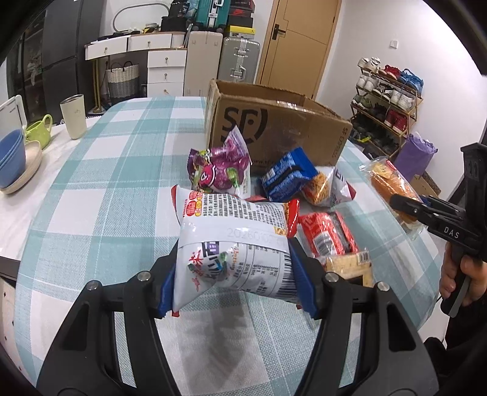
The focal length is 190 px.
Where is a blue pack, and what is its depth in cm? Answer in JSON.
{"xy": [288, 176], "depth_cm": 22.0}
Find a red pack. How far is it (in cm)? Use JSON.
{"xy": [328, 235], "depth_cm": 19.1}
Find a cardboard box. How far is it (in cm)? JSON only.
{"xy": [276, 121], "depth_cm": 25.1}
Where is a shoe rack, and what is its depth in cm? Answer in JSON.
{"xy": [386, 102], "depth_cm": 136.1}
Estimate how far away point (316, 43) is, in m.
2.003
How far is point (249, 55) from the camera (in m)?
1.546
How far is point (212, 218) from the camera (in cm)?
9.4
